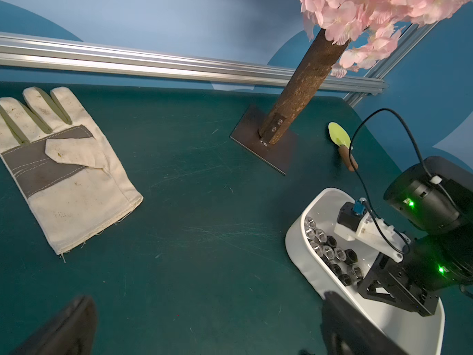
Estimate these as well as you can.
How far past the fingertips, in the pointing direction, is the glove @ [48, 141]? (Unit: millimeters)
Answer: Close to 250 mm.
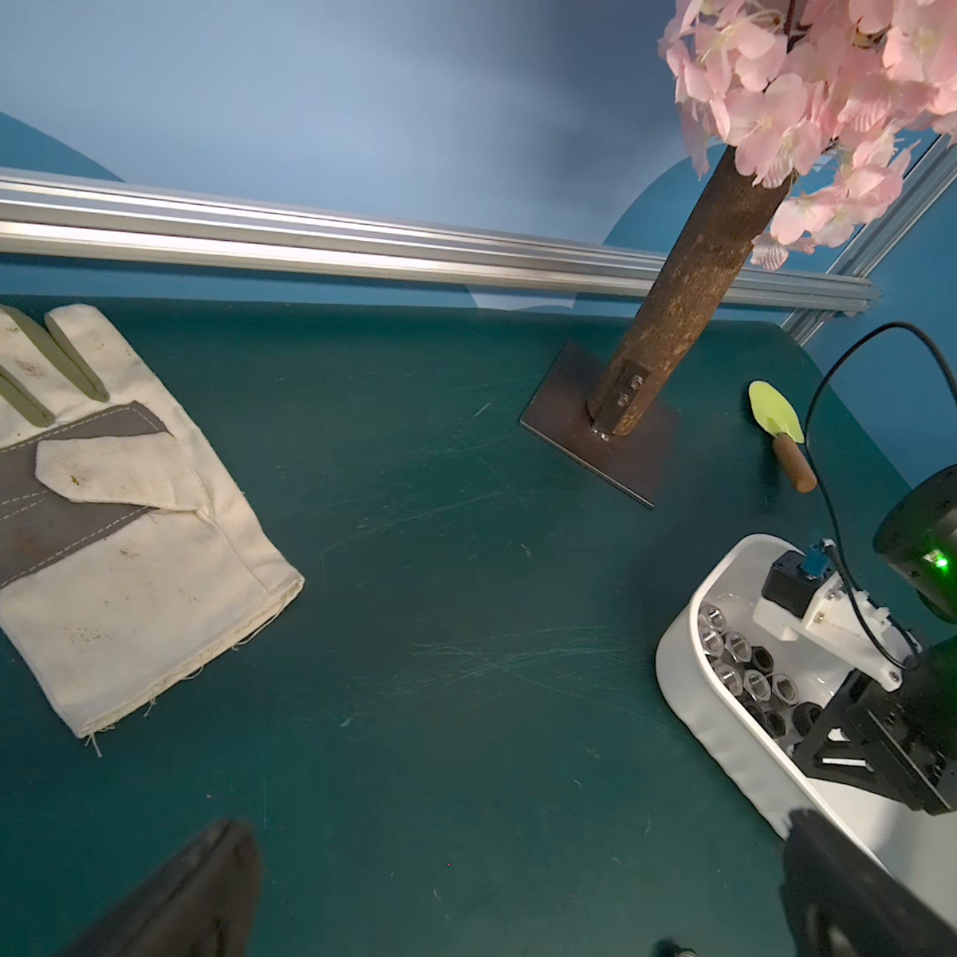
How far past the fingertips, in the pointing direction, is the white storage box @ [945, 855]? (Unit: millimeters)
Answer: Close to 164 mm.
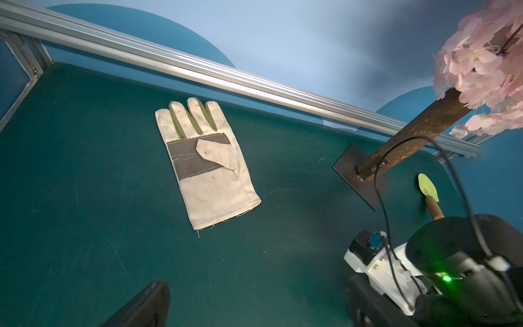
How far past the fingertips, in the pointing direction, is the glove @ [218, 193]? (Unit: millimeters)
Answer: Close to 207 mm.
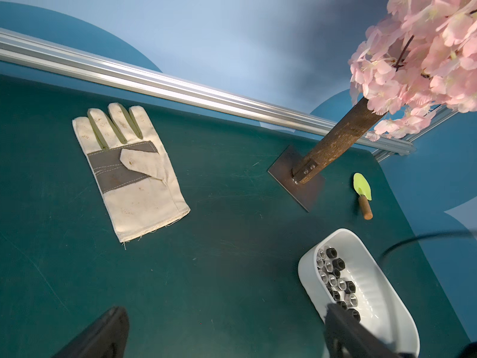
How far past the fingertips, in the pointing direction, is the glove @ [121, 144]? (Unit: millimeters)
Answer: Close to 306 mm.
